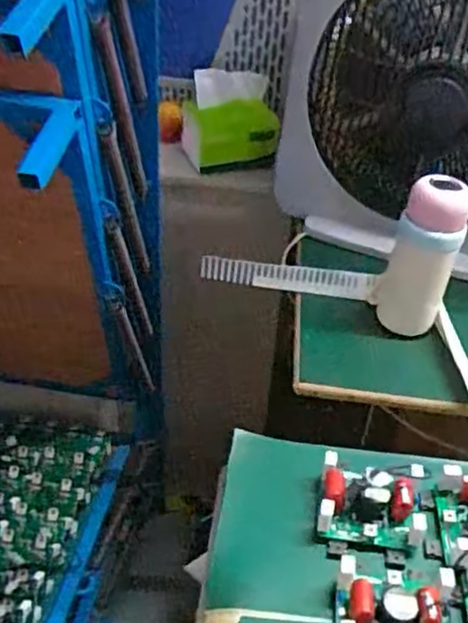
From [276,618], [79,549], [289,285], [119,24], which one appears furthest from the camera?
[79,549]

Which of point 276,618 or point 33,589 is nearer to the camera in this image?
point 276,618

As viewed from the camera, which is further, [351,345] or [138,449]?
[138,449]

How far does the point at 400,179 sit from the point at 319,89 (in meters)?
0.162

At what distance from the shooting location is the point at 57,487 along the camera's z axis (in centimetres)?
105.2

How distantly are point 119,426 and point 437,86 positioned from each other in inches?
30.39

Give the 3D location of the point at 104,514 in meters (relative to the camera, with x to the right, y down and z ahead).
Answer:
(-0.217, 0.342, 1.122)

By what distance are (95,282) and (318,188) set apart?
346 millimetres

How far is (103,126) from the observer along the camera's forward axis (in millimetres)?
792

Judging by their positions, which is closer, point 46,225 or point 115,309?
point 46,225

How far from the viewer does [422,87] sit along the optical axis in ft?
2.689

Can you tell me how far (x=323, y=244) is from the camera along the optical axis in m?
0.948

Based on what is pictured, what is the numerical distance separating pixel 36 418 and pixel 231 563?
0.789m

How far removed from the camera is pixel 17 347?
107.8 centimetres

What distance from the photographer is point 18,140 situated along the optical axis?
2.502 ft

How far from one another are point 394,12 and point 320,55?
0.389 feet

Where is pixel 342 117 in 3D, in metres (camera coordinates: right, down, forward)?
(0.146, -0.259, 0.901)

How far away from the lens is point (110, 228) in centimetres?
86.5

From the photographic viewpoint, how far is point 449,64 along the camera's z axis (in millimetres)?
786

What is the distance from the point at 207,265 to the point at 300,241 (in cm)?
17.4

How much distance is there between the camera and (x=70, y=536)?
1.017 m

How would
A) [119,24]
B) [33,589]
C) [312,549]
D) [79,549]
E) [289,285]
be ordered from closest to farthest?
[312,549], [119,24], [289,285], [33,589], [79,549]

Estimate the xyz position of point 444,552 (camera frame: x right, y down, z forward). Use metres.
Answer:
(0.171, 0.196, 0.523)
